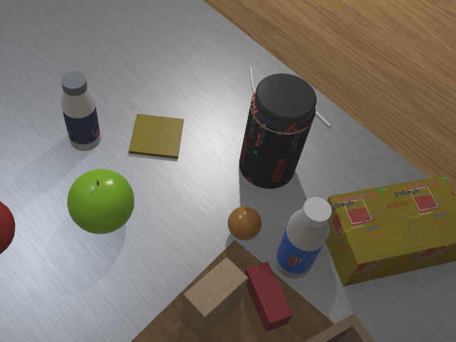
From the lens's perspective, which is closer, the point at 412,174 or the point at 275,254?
the point at 275,254

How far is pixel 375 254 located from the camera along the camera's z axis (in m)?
0.604

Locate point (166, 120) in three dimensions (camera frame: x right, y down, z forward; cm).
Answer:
(-8.9, -7.4, 76.3)

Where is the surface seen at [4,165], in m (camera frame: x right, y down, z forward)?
(-0.297, -0.007, 0.699)

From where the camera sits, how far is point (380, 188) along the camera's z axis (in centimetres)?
65.8

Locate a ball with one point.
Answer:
(244, 223)

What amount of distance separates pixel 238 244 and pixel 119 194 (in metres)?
0.163

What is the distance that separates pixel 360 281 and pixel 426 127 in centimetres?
35.2

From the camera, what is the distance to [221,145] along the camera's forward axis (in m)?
0.754

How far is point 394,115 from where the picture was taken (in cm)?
91.4

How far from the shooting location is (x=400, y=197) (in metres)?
0.654

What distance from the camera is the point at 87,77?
0.803 metres

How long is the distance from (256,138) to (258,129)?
0.70 inches

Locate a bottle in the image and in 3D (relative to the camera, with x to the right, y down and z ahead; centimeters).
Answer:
(303, 239), at (8.2, 7.4, 57.1)

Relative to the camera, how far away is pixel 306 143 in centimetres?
77.2

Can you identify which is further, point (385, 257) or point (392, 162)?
point (392, 162)

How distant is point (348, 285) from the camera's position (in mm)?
650

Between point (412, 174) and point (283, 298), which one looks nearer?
point (283, 298)

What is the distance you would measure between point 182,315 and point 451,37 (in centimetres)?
53.9
